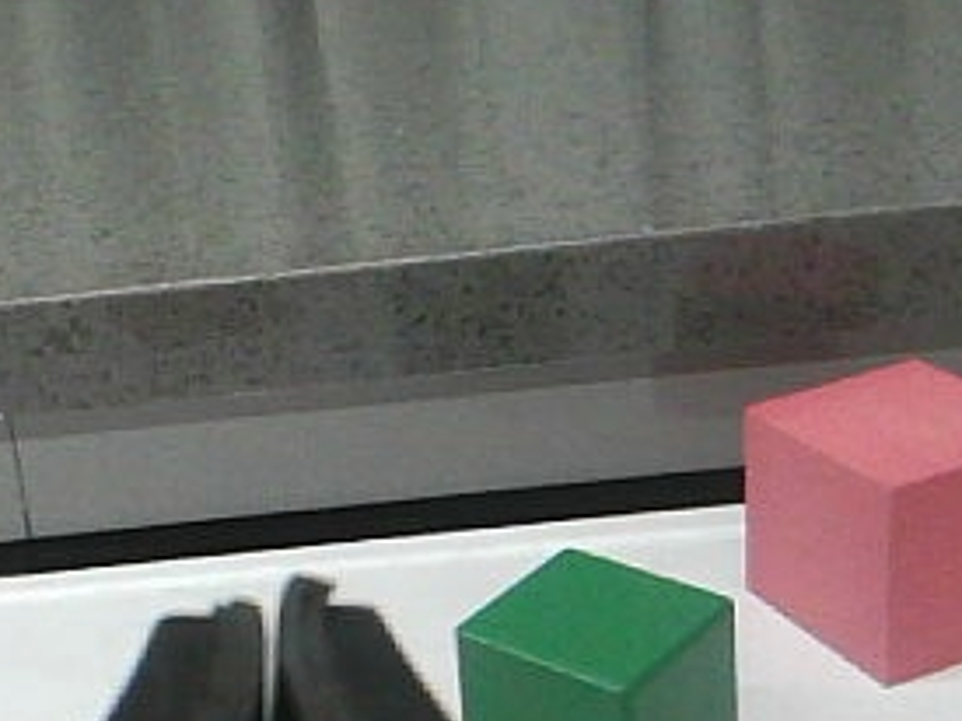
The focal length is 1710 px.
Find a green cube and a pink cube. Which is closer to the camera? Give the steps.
Green cube: pixel (599, 663), depth: about 39.5 cm
Pink cube: pixel (904, 488), depth: about 43.7 cm
Comparison: 39.5 < 43.7
Answer: green cube
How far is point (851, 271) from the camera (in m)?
0.527
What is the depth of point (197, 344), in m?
0.540
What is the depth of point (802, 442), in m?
0.466
